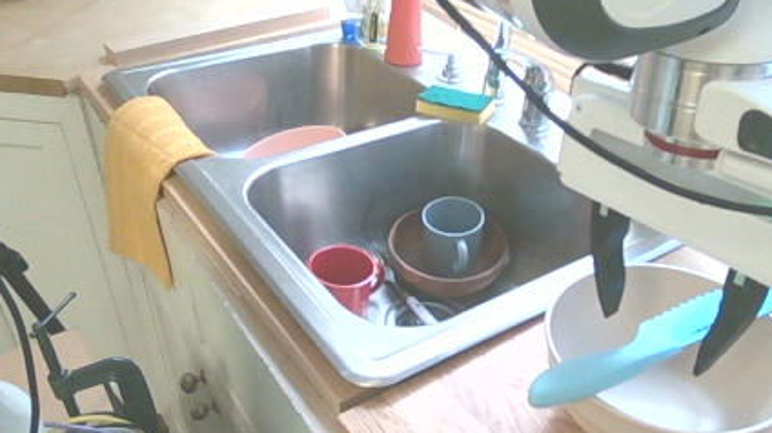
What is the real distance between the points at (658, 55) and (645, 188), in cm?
9.9
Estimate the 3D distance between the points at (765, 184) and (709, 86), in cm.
6.6
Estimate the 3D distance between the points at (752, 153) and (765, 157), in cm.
0.7
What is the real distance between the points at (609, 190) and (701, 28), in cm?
15.9
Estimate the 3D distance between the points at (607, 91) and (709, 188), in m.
0.094
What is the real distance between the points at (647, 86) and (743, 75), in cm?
5.1
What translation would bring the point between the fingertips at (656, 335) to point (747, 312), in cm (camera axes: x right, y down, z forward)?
3.3, -2.3, -6.8
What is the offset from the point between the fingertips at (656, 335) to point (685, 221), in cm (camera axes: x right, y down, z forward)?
-1.1, -8.1, -7.7
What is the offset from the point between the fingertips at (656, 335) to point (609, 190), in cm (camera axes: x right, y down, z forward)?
-4.5, -10.4, -3.2
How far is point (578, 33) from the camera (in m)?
0.335
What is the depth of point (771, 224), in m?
0.399
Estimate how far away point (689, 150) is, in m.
0.416
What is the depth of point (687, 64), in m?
0.383
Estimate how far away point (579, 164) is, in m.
0.507
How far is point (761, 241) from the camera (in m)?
0.407
